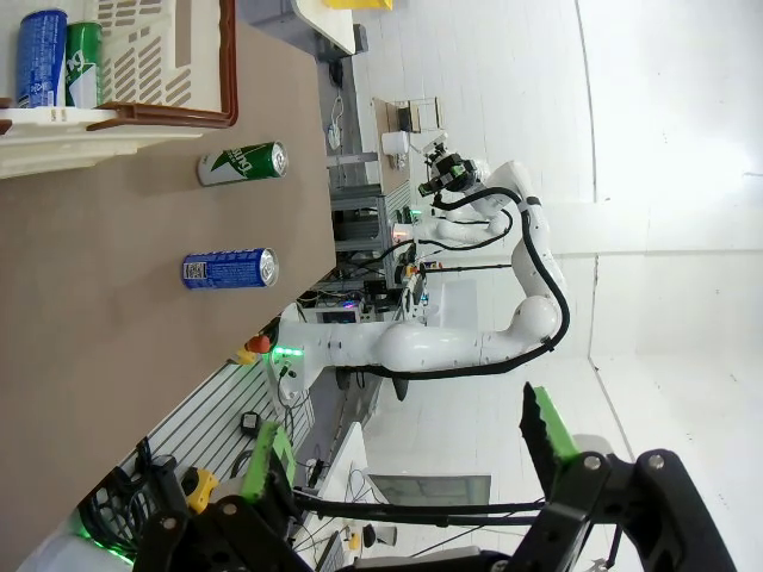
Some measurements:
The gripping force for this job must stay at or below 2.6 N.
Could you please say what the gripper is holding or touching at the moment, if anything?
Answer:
The gripper doesn't appear to be holding or touching anything, as its jaws are open and empty.
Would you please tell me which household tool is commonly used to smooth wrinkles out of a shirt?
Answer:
A clothes iron
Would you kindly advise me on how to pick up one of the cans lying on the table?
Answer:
Please grip it gently around the middle of its body, using just enough force to lift it without denting the thin sides.
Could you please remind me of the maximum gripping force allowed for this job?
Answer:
The maximum gripping force allowed is 2.6 N.
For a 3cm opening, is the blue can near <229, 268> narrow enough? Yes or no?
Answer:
no
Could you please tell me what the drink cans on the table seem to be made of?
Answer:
The drink cans seem to be made of thin metal, probably aluminium.
